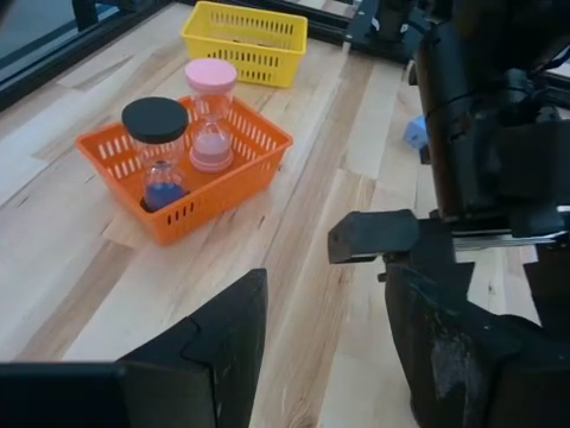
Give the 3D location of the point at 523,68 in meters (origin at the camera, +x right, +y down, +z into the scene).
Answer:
(0.118, -0.072, 0.186)

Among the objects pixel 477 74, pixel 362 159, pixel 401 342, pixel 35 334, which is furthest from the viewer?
pixel 362 159

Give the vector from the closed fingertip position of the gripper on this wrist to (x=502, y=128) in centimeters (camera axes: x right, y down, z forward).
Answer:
(9.0, -6.0, 6.9)

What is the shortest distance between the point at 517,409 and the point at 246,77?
501 mm

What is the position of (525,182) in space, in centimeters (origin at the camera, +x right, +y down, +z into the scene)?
(10.4, -1.4, 16.3)

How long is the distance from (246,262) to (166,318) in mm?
77

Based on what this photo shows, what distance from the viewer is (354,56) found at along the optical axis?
1.988 feet

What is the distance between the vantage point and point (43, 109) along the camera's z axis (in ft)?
1.40

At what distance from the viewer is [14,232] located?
12.54 inches

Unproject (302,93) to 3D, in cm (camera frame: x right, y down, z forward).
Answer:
(2.3, -16.1, 51.4)

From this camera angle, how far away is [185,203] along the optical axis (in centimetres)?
29.9

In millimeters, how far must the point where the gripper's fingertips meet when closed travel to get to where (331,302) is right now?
208

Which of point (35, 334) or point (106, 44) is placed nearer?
point (35, 334)

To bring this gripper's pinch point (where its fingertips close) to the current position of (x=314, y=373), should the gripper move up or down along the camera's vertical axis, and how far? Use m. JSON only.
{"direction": "down", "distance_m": 0.093}

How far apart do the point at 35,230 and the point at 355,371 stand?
0.28 metres

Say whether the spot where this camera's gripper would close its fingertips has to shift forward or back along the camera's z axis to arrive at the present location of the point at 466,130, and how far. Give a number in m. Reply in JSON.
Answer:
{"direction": "forward", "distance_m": 0.087}

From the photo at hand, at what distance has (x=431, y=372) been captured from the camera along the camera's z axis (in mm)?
78

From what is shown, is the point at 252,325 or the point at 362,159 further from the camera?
the point at 362,159

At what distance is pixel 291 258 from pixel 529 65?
219 mm

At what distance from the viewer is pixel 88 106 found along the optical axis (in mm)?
440

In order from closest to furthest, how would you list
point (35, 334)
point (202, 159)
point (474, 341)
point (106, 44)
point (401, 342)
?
point (474, 341)
point (401, 342)
point (35, 334)
point (202, 159)
point (106, 44)

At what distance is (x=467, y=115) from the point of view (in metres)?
0.20

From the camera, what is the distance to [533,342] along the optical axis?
0.204 feet

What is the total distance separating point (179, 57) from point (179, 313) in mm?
387

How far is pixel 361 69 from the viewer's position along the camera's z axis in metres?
0.58

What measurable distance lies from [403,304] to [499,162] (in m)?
0.12

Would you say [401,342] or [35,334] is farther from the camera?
[35,334]
